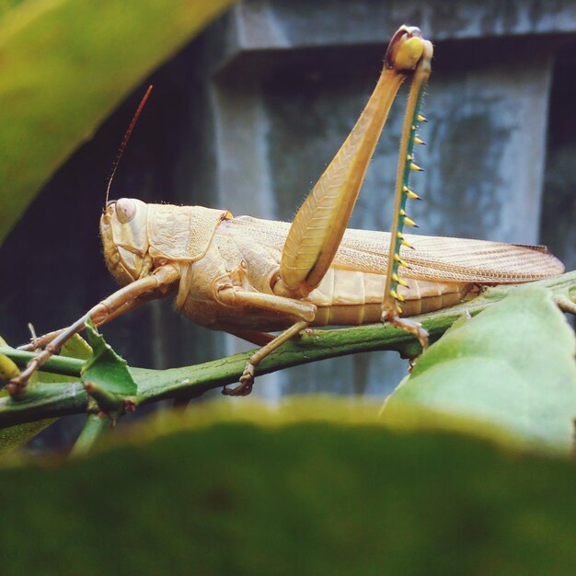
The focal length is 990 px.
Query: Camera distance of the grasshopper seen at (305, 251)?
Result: approximately 5.4 inches
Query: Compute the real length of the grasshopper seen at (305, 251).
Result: approximately 3.0 inches
